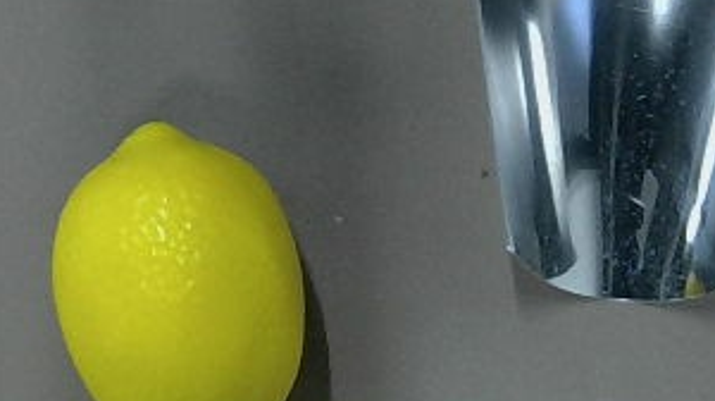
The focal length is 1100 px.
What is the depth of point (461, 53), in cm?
33.0
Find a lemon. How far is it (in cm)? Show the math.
Location: (175, 263)
Edge pixels: (55, 237), (300, 348)
Size in the image = √((300 − 55)² + (348 − 237)²) = 269 px
Physical size ≈ 7.0 cm
Distance = focal length × physical size / size in the image = 1100 × 7.0 / 269 = 28.6 cm
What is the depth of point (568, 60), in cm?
29.6
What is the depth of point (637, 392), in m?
0.323
